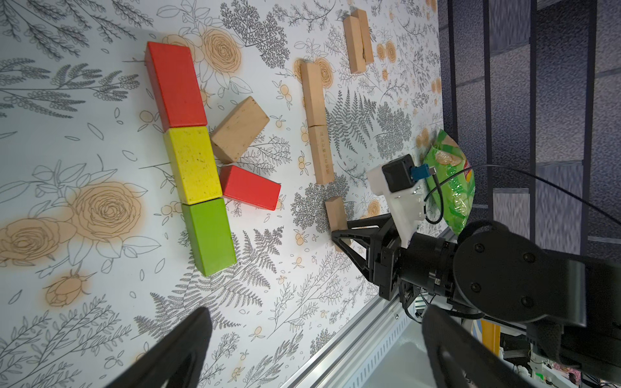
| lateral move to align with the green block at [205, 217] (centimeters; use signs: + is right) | -9.3 |
